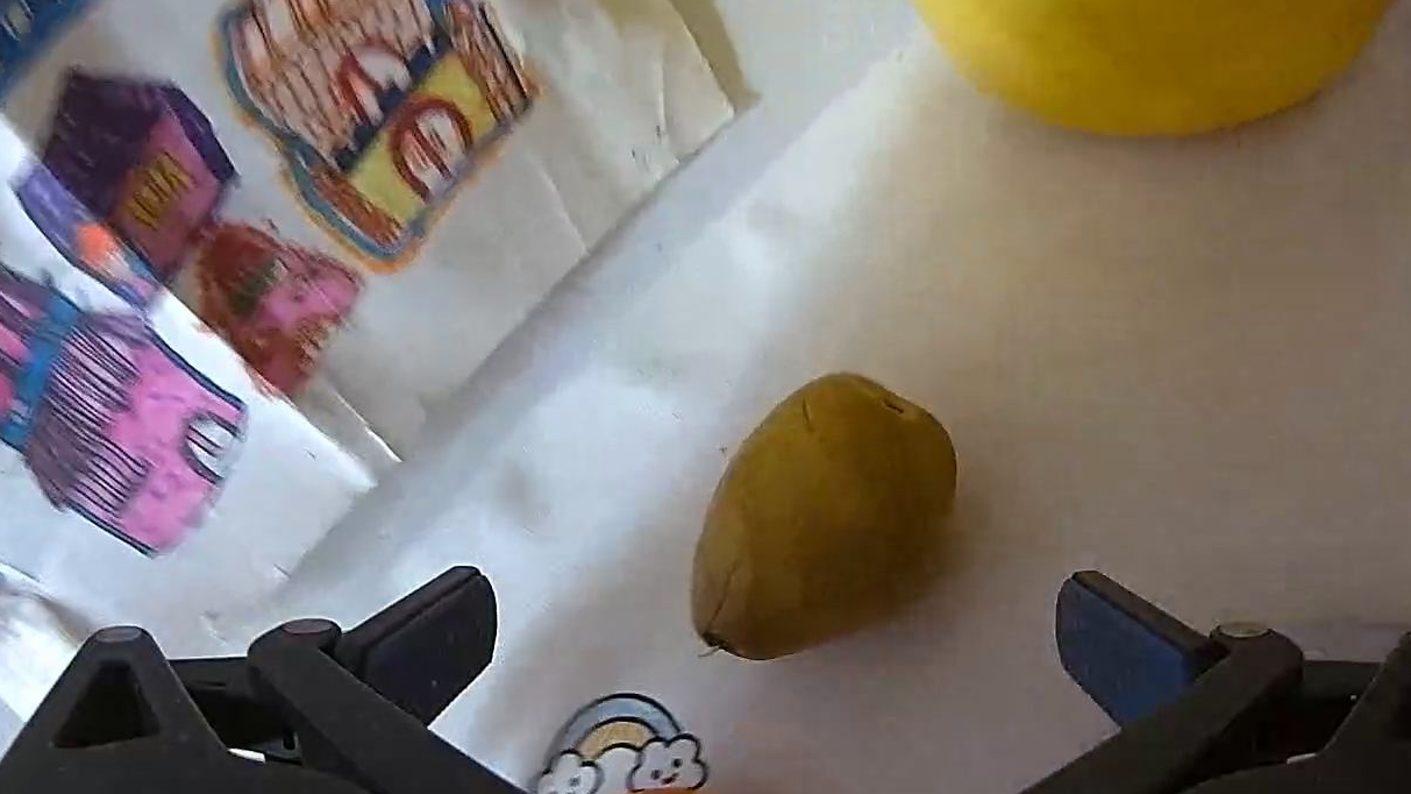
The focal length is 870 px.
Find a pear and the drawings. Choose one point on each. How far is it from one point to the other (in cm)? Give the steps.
Pear: at (825, 517), depth ~ 18.0 cm
Drawings: at (185, 150), depth ~ 20.4 cm
Gap in the image plane ~ 20.4 cm
Depth gap = 20.4 - 18.0 = 2.4 cm
Total distance = sqrt(gap in the image plane**2 + depth gap**2) = sqrt(20.4**2 + 2.4**2) = 20.5 cm
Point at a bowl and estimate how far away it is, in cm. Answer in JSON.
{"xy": [1151, 22], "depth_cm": 18.9}
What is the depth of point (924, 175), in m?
0.292
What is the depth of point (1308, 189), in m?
0.218
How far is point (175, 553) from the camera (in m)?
0.244
